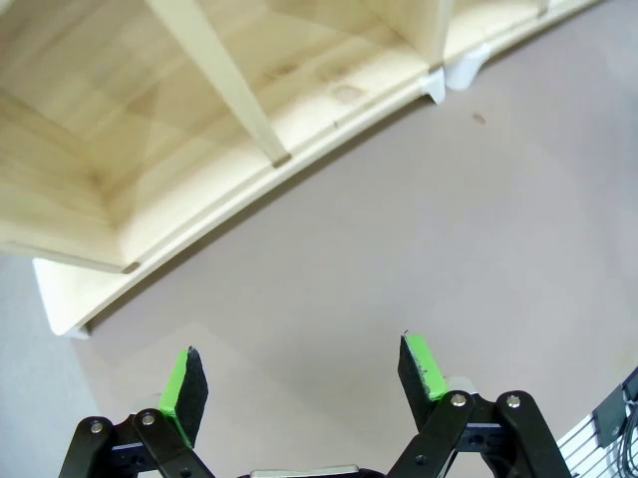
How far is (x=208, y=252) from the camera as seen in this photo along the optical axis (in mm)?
395

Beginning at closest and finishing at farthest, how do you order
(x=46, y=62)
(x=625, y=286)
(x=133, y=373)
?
(x=46, y=62) → (x=625, y=286) → (x=133, y=373)

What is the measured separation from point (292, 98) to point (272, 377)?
286 millimetres

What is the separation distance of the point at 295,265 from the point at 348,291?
61 mm

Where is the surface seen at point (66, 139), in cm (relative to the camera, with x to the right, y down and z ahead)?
(-28.8, -11.9, 33.0)

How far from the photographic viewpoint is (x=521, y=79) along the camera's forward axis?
14.47 inches

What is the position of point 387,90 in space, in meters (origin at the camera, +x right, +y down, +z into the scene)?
(0.065, -0.147, 0.319)

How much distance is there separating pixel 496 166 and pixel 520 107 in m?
0.091

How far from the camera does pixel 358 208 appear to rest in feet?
1.230

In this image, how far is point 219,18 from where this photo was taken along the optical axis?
34.0cm

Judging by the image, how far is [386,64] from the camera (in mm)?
321

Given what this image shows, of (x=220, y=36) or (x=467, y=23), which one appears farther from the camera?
(x=220, y=36)

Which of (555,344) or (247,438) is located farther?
(247,438)

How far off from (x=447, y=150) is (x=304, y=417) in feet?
1.064

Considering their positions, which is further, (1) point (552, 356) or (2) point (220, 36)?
(2) point (220, 36)

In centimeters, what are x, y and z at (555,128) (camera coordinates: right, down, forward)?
(28.3, -13.8, 35.2)

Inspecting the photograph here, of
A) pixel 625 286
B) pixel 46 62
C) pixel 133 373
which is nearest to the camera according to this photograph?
pixel 46 62

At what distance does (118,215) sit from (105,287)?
0.082m

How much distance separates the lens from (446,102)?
0.378 m

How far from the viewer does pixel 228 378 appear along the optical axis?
37.1cm

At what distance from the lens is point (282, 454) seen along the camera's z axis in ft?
1.140

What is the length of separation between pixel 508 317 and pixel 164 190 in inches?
14.70

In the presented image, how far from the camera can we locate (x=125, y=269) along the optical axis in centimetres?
33.7
